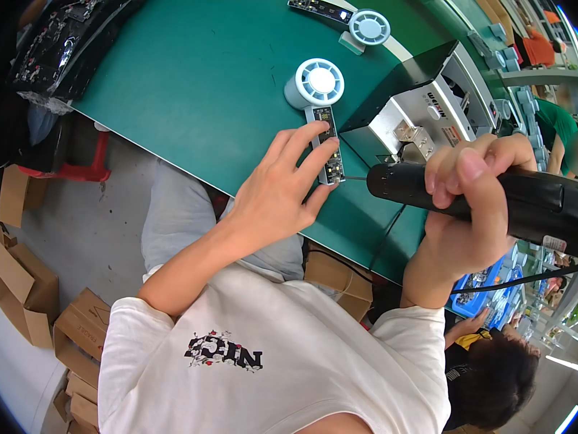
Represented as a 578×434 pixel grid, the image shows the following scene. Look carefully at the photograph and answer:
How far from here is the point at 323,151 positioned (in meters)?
0.23

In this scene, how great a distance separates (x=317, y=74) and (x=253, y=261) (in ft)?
1.18

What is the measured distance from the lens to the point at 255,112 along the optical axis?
256mm

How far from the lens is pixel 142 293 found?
268 millimetres

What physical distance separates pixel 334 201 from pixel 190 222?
325 mm

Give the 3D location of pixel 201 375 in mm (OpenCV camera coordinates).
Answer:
(-91, 163, 172)

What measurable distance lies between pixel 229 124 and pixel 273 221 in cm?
13.4

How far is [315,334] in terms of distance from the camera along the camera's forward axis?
0.874ft

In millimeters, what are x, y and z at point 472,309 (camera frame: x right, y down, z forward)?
(598, 301, 488)

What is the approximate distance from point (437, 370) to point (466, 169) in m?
0.28

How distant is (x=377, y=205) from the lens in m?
0.33

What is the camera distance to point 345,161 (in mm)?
296

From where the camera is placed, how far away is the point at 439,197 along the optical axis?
112mm

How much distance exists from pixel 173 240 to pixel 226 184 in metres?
0.26

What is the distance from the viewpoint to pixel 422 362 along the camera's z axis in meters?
0.21

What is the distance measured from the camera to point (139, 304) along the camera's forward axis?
241 mm

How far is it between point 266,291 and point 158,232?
0.28 meters

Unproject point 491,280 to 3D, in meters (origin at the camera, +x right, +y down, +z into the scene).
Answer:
(0.677, 0.211, 0.486)
